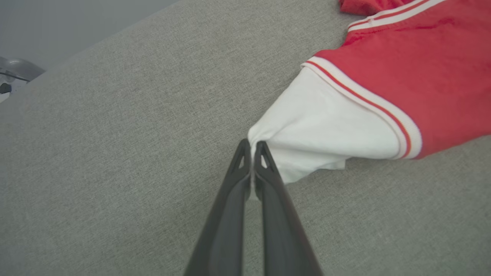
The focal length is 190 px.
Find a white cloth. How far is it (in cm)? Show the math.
Position in the image: (317, 128)
Edges: (289, 182), (355, 102)
Span in pixels = √((355 − 289)² + (182 − 102)²) = 104 px
Actual span ≈ 7.8 cm
Distance from the camera = focal length × actual span / span in pixels = 190 × 7.8 / 104 = 14.2 cm
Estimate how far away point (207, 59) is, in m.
0.200
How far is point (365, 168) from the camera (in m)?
0.163
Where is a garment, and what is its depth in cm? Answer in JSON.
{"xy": [408, 67], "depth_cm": 16.1}
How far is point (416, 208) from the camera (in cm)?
15.5
